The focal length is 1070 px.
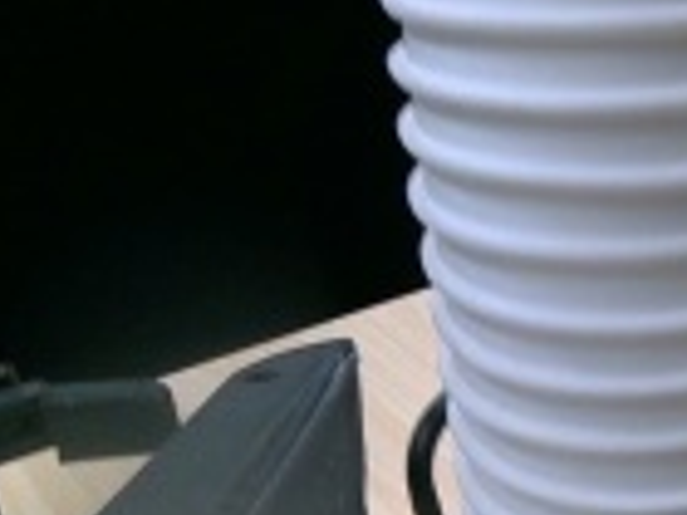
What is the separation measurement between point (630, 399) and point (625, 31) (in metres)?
0.063

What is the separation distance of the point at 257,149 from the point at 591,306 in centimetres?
102.4

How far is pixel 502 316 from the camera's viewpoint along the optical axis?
18.3 cm

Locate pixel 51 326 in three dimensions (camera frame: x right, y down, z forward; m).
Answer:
(-0.266, 0.068, 1.110)

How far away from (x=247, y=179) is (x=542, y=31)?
1.037 metres

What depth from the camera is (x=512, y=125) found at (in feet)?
0.555

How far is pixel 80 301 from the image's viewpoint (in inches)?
44.10

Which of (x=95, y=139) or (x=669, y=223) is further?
(x=95, y=139)

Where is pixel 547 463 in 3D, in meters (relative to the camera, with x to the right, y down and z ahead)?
(0.037, 0.038, 0.192)

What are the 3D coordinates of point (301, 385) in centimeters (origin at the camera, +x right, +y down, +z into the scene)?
(-0.3, 1.1, 9.8)

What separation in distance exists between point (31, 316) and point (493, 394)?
0.956 meters

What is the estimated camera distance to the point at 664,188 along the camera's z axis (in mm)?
160

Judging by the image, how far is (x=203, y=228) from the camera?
3.836 ft

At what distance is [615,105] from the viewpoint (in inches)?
6.16

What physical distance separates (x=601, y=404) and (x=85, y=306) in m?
0.986

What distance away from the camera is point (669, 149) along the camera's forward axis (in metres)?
0.160

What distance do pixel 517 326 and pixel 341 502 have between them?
0.088 meters

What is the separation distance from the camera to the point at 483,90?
0.553 feet

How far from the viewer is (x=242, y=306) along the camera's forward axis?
3.954 feet
